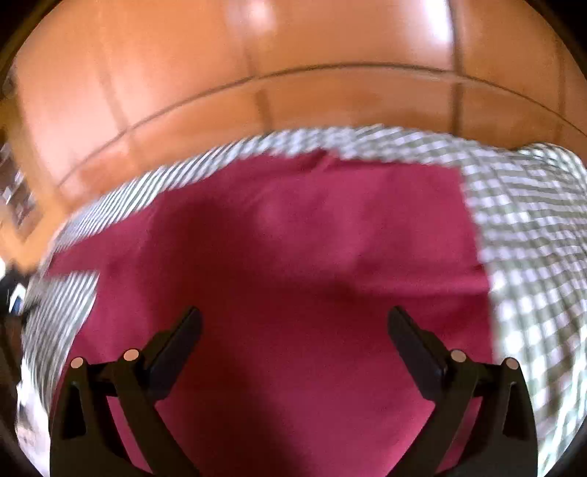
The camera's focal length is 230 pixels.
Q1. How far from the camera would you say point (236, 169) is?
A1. The depth at point (236, 169) is 311 mm.

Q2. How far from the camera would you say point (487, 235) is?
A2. The depth at point (487, 235) is 175 mm.

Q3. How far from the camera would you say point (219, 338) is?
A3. The depth at point (219, 338) is 156 mm.

